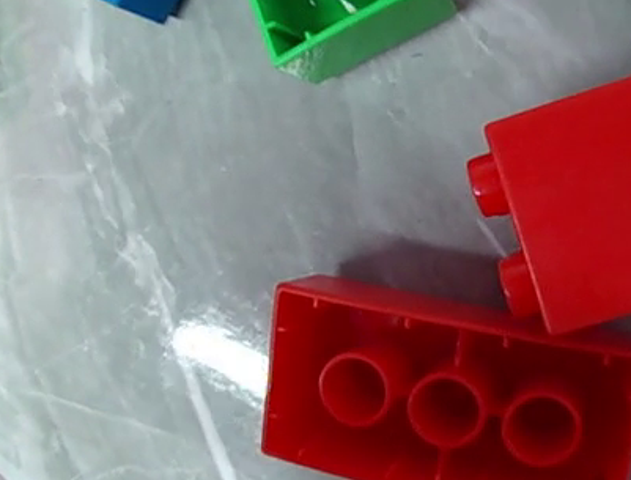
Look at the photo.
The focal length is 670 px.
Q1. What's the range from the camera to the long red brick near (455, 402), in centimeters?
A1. Roughly 10.8 centimeters.

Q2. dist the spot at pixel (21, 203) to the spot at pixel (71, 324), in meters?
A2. 0.036 meters or so.

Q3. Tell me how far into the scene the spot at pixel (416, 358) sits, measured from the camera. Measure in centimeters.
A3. It's about 11.5 centimeters away.

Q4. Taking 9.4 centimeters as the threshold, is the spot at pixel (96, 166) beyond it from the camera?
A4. Yes

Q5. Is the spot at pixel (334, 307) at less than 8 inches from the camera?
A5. Yes

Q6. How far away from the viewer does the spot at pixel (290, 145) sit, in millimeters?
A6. Close to 136 millimeters.

